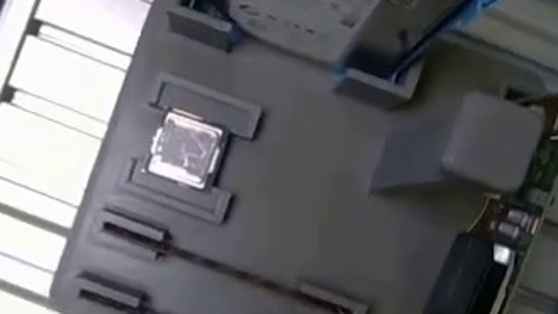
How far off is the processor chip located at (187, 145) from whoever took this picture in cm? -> 34.8 cm.
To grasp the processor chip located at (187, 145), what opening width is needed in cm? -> 3.5 cm.
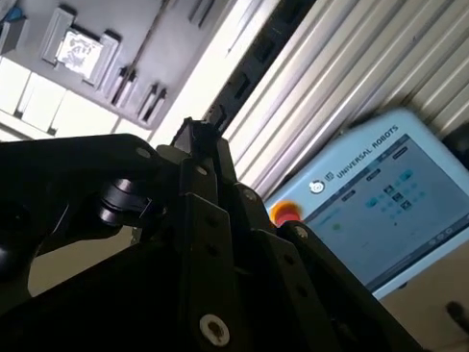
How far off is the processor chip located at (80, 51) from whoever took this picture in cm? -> 36.7 cm.
